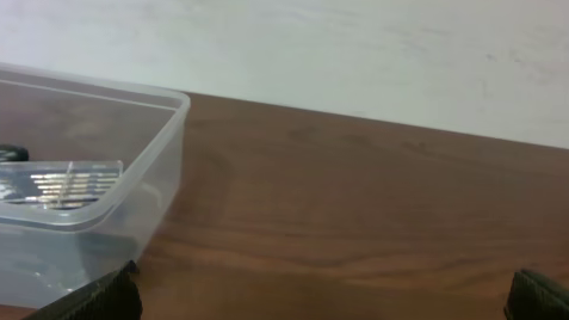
<question>Where is the container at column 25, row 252 left-right relative to the gripper fingers, and how far? Answer in inches.</question>
<answer>left by 6.8 inches</answer>
<question>How far must the end effector move forward until its tips are level with the container? Answer in inches.</question>
<answer>4.3 inches</answer>
